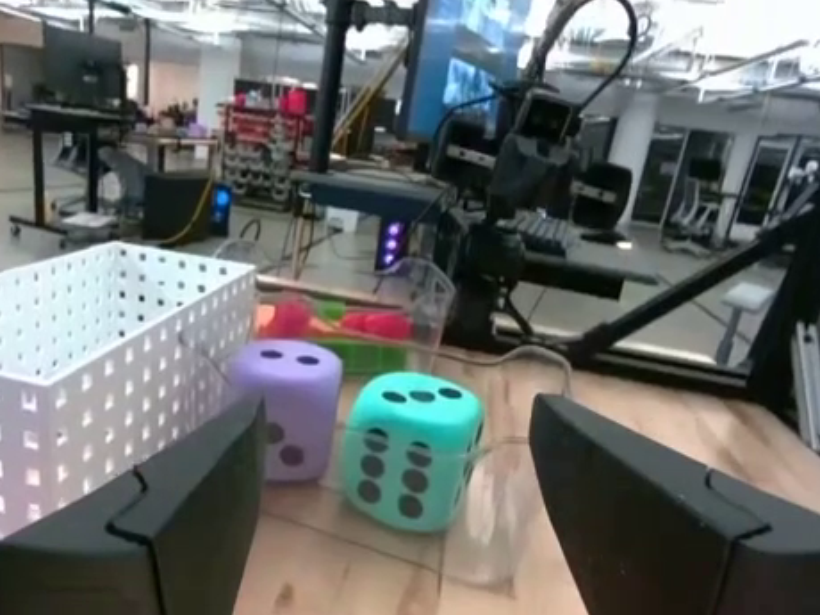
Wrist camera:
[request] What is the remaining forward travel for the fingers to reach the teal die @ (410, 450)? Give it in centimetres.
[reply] Approx. 21.5 centimetres
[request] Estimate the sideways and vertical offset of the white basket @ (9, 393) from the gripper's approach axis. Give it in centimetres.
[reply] Left by 16.6 centimetres, down by 6.6 centimetres
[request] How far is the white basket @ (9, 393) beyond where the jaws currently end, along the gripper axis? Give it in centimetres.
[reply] Approx. 13.6 centimetres
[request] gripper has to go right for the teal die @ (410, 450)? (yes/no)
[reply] Yes
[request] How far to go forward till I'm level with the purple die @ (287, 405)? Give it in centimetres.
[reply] Approx. 25.5 centimetres
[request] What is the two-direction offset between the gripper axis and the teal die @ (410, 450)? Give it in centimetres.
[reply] Right by 2.7 centimetres, down by 14.6 centimetres
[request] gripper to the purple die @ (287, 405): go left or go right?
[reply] Left
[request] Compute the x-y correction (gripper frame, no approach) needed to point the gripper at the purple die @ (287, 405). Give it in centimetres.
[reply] Left by 5.4 centimetres, down by 13.7 centimetres
